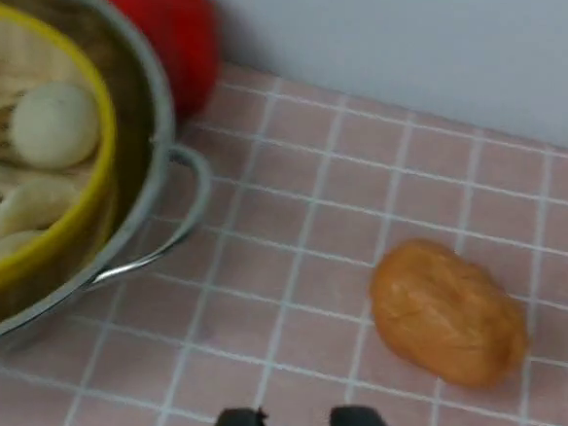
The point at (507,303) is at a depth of 46 centimeters.
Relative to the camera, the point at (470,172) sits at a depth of 59 centimeters.
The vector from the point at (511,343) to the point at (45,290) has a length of 24 centimeters.
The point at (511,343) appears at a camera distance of 46 centimeters.
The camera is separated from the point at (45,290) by 45 centimeters.
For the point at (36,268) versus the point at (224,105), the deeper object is the point at (224,105).
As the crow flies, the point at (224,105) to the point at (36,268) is 21 centimeters.
